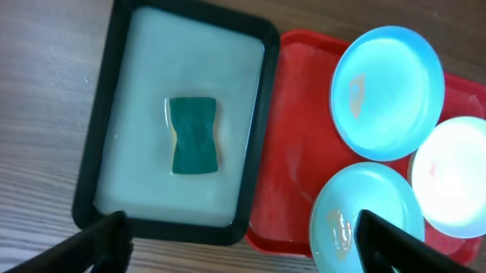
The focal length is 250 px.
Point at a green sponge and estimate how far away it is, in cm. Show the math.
Location: (193, 136)
Edges: (191, 97), (193, 174)
Apparent size = √((193 − 191)² + (174 − 97)²) = 77 px
Actual size ≈ 8.7 cm
Depth = focal length × actual size / apparent size = 250 × 8.7 / 77 = 28.2 cm
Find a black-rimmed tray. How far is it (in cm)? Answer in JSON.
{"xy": [152, 68], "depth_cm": 29.7}
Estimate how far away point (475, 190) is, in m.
0.402
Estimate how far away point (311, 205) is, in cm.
34.5
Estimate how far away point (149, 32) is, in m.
0.296
